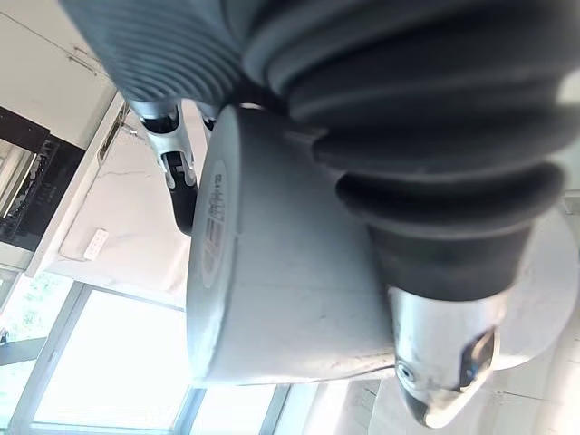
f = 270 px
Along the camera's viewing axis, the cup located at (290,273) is 0.070 m out.
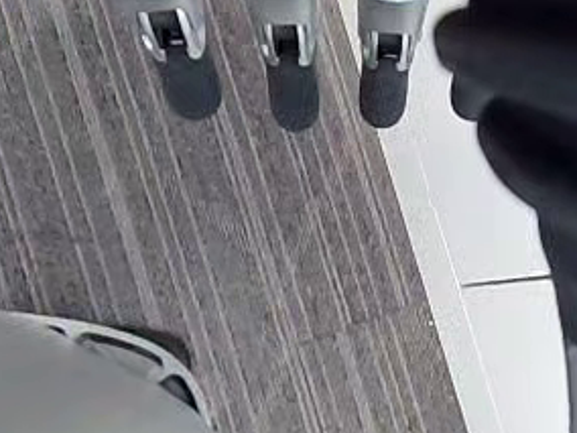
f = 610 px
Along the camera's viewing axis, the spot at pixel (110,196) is 0.630 m out.
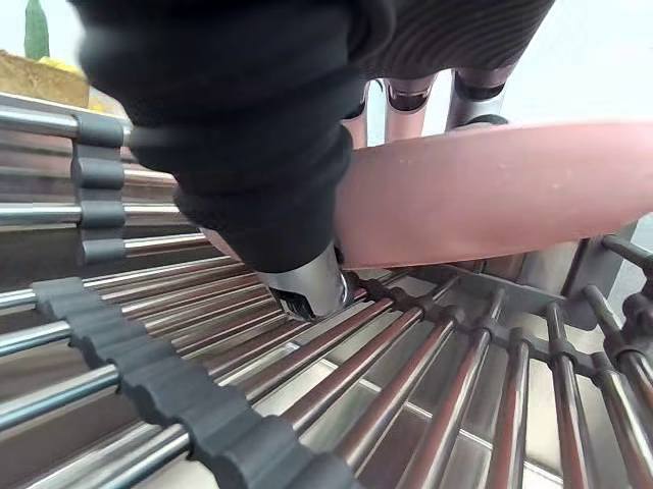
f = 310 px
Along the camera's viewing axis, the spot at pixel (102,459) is 0.100 m out.
